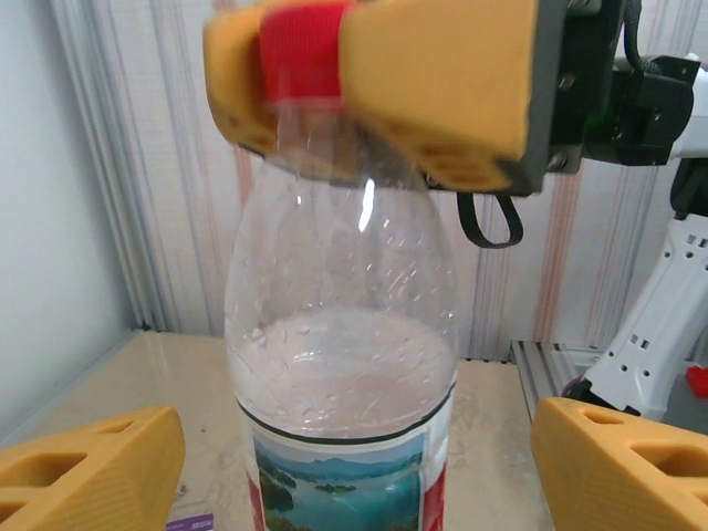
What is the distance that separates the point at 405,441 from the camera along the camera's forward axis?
0.101 m

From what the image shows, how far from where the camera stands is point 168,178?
30.53 inches

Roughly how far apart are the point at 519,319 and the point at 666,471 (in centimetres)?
73.3

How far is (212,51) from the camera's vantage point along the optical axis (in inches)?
3.50

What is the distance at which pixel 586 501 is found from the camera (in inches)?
2.90

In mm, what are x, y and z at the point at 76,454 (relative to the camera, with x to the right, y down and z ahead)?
(-45, 32, 71)

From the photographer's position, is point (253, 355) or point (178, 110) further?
point (178, 110)

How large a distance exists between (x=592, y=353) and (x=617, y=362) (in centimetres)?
34.7

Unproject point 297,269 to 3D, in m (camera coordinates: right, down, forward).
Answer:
(-0.011, 0.001, 0.088)

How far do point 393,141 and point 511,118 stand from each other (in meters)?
0.023

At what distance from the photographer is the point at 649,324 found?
1.353ft

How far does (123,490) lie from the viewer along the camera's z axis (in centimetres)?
7.2

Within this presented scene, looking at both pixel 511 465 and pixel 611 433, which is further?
pixel 511 465

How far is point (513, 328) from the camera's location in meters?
0.767

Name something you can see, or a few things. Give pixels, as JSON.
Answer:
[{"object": "clear plastic bottle", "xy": [343, 365]}]

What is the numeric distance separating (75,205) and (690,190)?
2.994 ft

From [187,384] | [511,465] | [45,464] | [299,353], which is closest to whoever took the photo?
[45,464]

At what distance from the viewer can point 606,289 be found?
2.318 feet
